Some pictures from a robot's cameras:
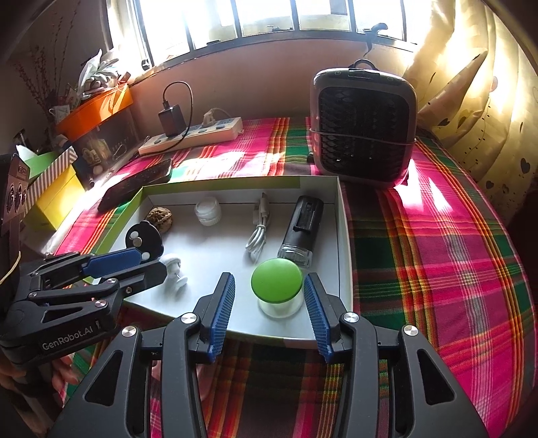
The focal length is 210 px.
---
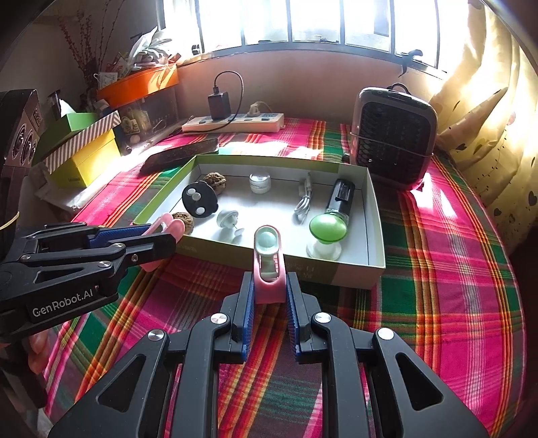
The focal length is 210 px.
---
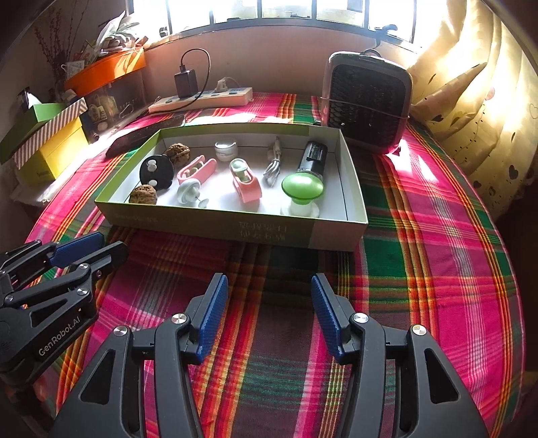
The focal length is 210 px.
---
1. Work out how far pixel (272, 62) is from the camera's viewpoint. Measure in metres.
0.42 metres.
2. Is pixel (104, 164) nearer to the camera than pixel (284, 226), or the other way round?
Pixel (284, 226).
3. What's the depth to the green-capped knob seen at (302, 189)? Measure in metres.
0.15 metres.
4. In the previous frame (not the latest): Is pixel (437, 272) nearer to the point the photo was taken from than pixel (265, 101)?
Yes.
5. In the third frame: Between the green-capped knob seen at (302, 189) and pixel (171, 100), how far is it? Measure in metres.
0.44 metres.
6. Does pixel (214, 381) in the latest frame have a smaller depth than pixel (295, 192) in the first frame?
Yes.
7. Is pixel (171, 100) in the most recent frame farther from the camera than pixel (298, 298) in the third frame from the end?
Yes.
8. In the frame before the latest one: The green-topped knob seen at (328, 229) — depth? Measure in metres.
0.17 metres.
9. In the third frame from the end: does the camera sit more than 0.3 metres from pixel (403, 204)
No.
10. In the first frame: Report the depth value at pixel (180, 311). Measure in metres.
0.15 metres.
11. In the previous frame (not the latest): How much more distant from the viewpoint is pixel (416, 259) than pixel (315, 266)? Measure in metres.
0.02 metres.
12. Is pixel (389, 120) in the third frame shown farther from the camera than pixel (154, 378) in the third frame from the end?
Yes.
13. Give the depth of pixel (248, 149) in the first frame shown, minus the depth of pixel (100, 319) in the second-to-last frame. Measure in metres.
0.19 metres.
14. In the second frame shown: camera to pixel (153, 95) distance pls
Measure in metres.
0.45 metres.
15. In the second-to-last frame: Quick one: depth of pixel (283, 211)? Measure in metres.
0.23 metres.
